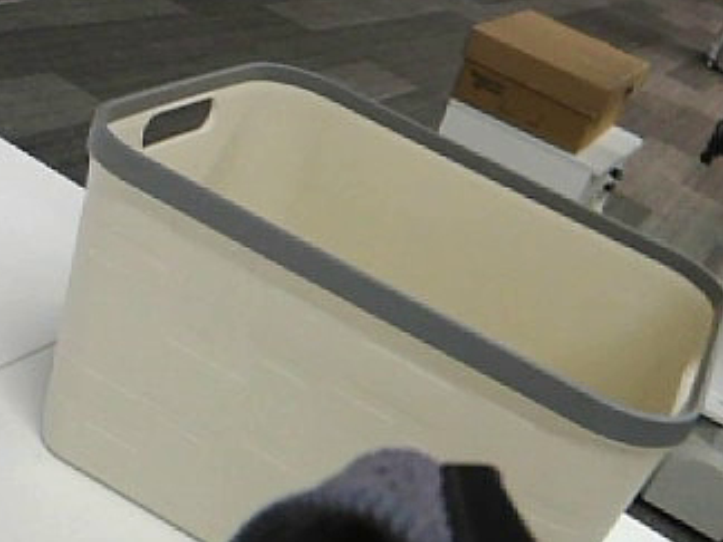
Prompt: So how far away from us is the spot at 503,235 in this picture, in centimeters? Roughly is fine.
Response: 75 cm.

Prompt: So how far away from us is the spot at 701,259 in this picture, in centimeters? Roughly is fine.
Response: 349 cm.

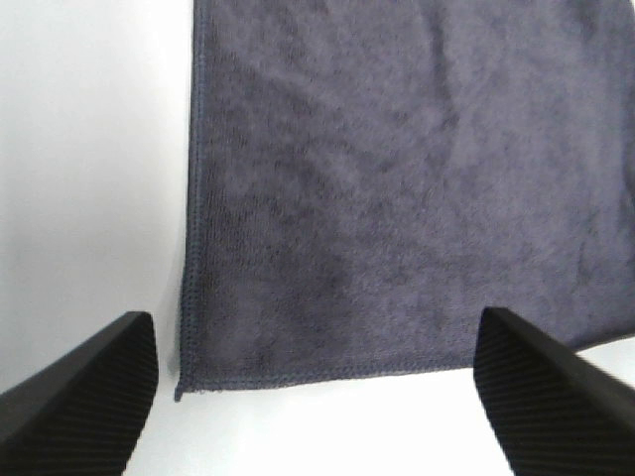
Prompt: So how far away from us is the spot at 223,140 in this picture, in centimeters? Roughly is fine.
Response: 19 cm.

Prompt: So how far away from us is the spot at 352,283 in this picture, in centimeters? Roughly is fine.
Response: 21 cm.

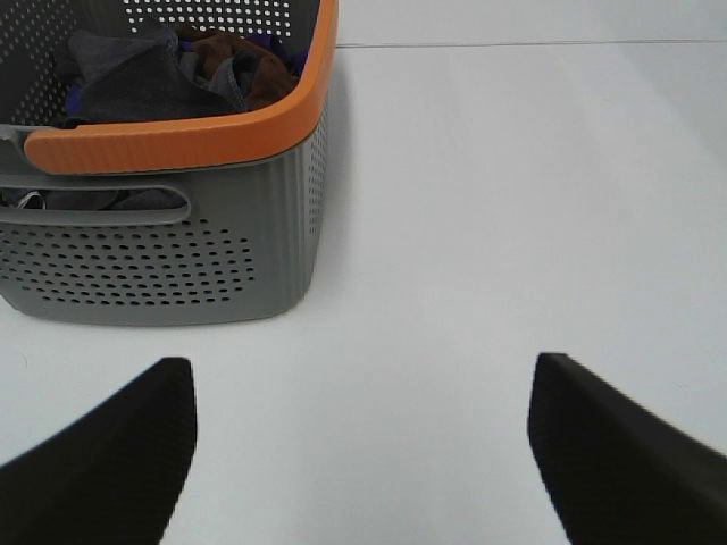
Prompt: So how far away from us is the spot at 478,365 in this picture, in centimeters? Roughly is fine.
Response: 41 cm.

Prompt: So how far away from us is the spot at 532,518 in this picture, in centimeters? Roughly is fine.
Response: 34 cm.

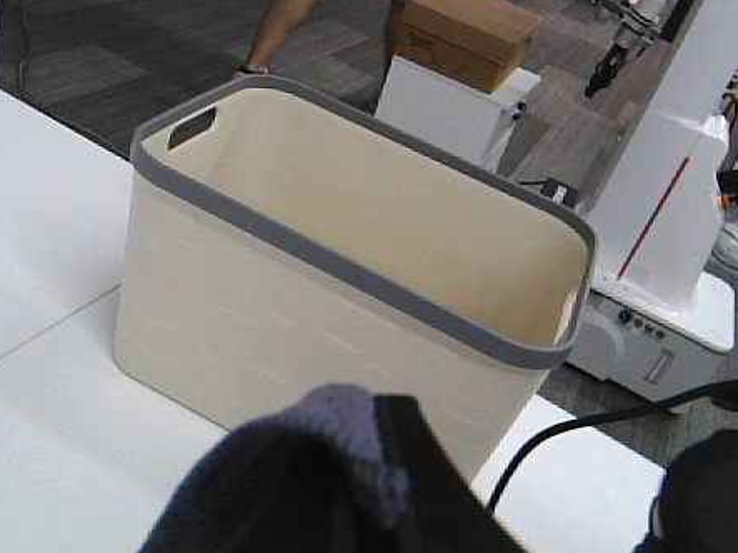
Prompt: So how far away from us is the spot at 144,59 in this picture, in centimeters? Roughly is fine.
Response: 308 cm.

Prompt: So how far away from us is the spot at 324,115 in this picture, in centimeters? Roughly is fine.
Response: 79 cm.

